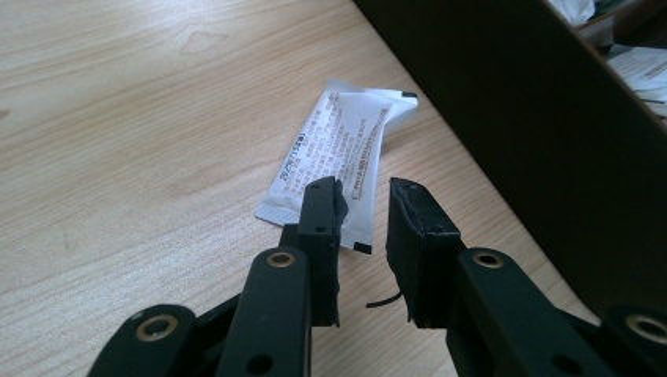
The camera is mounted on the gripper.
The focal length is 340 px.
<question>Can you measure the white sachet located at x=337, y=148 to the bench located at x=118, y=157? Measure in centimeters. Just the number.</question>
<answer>8.0</answer>
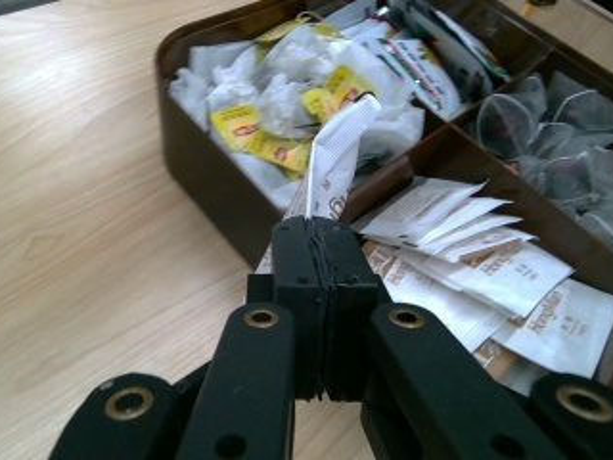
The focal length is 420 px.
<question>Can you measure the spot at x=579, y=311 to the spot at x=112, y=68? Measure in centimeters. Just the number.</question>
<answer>31.2</answer>
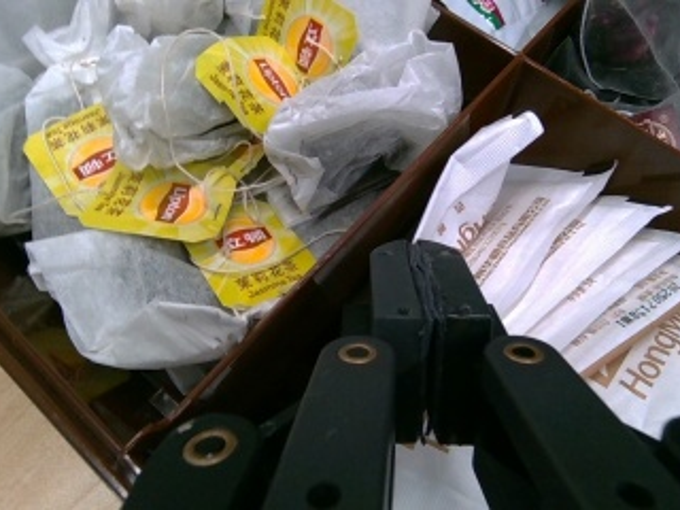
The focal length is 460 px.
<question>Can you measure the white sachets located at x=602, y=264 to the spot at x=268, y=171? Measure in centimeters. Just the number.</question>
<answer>8.7</answer>
